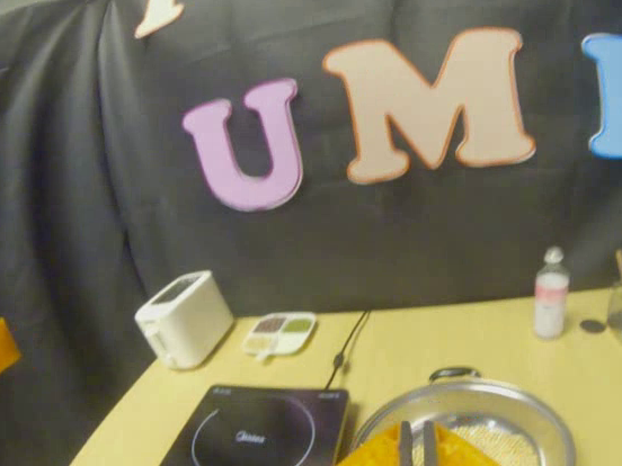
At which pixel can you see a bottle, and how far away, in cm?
(551, 293), 51.1 cm

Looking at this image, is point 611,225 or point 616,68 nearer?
point 616,68

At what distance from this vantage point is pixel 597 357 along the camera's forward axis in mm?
441

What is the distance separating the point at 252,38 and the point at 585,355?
0.948 metres

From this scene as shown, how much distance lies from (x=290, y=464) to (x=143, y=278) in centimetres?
75.1

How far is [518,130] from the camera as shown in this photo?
0.569 meters

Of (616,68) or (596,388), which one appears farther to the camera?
(616,68)

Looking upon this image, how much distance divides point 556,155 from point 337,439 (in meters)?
0.670

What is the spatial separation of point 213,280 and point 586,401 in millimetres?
793

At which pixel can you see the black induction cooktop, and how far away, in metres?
(248,457), 0.387 metres

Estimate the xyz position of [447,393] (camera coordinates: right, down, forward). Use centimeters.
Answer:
(17.0, 23.8, 40.4)

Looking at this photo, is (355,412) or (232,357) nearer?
(355,412)

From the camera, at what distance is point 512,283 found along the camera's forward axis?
0.686m

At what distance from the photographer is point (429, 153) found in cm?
63.8

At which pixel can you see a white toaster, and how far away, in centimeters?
[183,319], 68.8 centimeters

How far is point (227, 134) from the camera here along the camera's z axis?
73.1 centimetres

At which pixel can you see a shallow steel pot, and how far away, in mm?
(513, 415), 355 mm

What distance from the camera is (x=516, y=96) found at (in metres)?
0.547

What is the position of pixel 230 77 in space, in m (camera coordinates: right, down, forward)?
(-0.189, -0.367, 0.686)

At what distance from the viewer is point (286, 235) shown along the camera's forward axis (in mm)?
782

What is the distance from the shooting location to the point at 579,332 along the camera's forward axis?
522 mm
